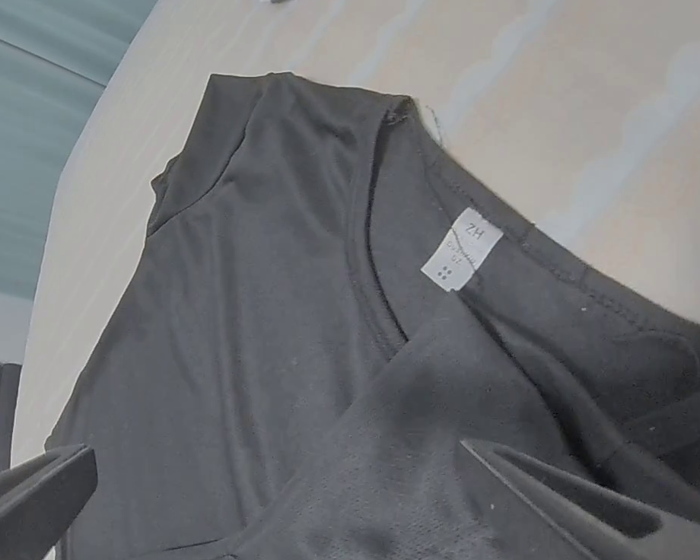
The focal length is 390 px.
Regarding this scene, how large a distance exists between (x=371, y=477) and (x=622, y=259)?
0.115 meters

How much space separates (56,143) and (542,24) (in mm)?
1904

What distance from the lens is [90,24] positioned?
3.521 ft

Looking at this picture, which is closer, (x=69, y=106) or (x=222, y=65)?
(x=222, y=65)

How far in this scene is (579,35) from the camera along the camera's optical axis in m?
0.142

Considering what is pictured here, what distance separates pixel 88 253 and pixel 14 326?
215.5 cm

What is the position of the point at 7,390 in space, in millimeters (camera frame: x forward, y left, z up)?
(1607, 1827, -652)

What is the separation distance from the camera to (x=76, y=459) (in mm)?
71

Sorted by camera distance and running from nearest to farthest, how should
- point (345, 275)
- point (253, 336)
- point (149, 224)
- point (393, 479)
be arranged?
point (393, 479) → point (345, 275) → point (253, 336) → point (149, 224)

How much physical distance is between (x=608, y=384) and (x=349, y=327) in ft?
0.343

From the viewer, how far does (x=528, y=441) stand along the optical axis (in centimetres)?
11.6

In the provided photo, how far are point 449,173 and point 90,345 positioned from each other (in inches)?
18.47

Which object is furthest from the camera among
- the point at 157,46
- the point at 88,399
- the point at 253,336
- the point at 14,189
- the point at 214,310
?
the point at 14,189

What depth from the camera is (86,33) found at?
1.091 meters

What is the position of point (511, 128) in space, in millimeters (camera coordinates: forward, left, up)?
(158, -70, 62)

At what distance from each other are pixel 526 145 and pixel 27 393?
995mm

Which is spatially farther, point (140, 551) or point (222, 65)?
point (222, 65)

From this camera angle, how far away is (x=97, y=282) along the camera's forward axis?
0.475 meters

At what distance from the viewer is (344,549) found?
136mm

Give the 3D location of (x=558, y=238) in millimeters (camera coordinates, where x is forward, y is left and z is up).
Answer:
(138, -76, 14)

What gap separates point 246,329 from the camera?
0.724 feet

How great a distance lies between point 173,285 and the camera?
0.292 metres

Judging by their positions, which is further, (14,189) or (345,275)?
(14,189)
